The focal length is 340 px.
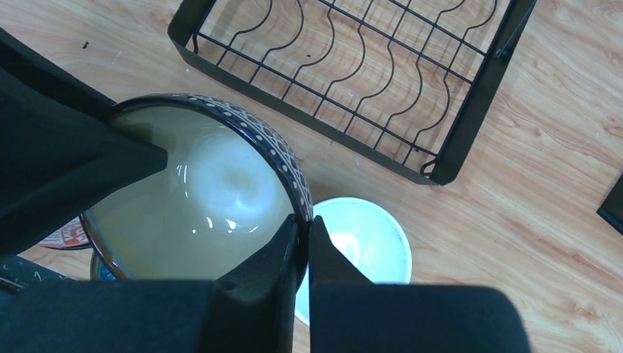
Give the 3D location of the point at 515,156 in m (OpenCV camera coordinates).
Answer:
(0.242, -0.024, 0.400)

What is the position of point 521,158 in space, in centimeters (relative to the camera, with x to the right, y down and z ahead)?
(25.0, -2.2, 40.1)

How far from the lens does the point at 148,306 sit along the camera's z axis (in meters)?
0.034

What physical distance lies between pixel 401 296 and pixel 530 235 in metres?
0.450

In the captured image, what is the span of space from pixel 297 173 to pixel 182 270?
0.088m

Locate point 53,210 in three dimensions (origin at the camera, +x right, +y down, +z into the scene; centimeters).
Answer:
(-10.6, 1.4, 14.2)

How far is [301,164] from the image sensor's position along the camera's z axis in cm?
36.9

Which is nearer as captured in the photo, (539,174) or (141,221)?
(141,221)

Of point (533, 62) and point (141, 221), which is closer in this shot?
point (141, 221)

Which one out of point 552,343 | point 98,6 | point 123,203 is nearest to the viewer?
point 123,203

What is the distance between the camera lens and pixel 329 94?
0.374 meters

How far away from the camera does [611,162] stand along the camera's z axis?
0.416 meters

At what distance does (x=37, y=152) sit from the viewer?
122mm

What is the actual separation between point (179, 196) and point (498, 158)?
362 mm

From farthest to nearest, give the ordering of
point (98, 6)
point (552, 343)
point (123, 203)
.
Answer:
point (552, 343)
point (98, 6)
point (123, 203)

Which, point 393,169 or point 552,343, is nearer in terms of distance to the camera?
point 393,169

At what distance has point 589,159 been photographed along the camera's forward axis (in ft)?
1.354

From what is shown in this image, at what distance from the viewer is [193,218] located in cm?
18.6

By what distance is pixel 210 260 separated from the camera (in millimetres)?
182

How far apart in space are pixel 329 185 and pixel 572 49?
346 mm

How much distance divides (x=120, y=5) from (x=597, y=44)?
0.552 meters

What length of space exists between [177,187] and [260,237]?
0.051 meters

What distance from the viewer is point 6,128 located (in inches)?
4.26
